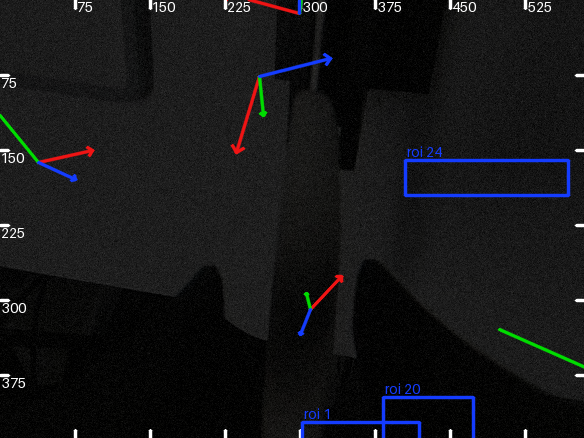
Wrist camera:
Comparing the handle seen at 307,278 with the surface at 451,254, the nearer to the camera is the handle seen at 307,278.
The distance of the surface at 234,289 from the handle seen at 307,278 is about 0.21 m.
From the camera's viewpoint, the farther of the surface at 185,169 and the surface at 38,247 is the surface at 38,247.
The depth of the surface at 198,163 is 0.28 m.
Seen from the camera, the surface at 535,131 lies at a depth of 0.23 m.
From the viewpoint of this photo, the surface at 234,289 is 0.32 m away.
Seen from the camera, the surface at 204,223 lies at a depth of 0.30 m.
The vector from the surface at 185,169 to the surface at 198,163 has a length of 0.01 m.
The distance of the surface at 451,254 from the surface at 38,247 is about 0.28 m.
